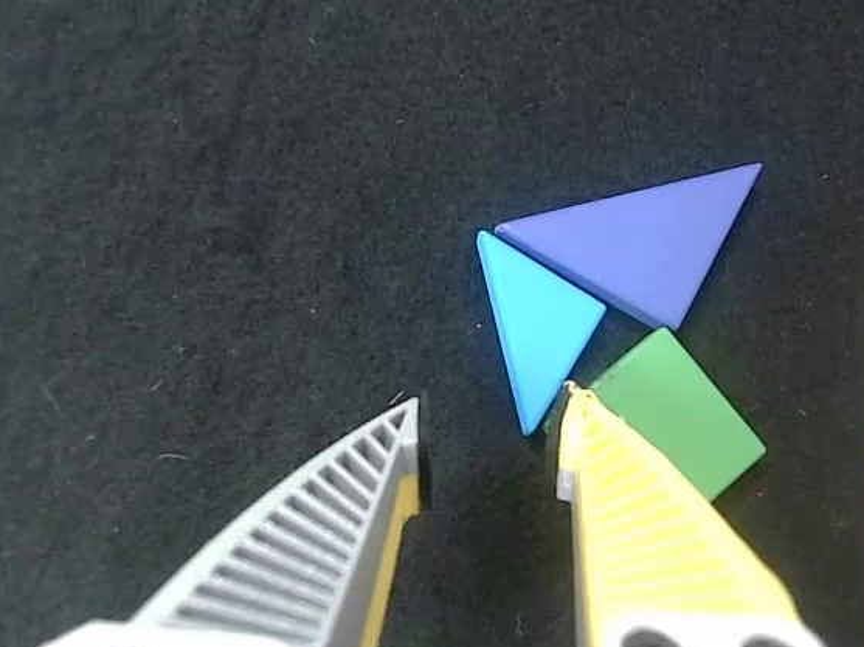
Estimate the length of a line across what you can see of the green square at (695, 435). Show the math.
Physical size ≈ 3.5 cm
Endpoints: (624, 355), (734, 480)
Apparent size = √((734 - 624)² + (480 - 355)²) = 167 px
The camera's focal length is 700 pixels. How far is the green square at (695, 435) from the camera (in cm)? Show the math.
Distance = focal length × physical size / apparent size = 700 × 3.5 / 167 = 14.7 cm
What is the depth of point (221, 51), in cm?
17.7
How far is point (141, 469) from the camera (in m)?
0.154
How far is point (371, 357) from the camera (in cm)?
16.1
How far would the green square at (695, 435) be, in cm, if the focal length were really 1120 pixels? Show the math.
Distance = focal length × physical size / apparent size = 1120 × 3.5 / 167 = 23.5 cm
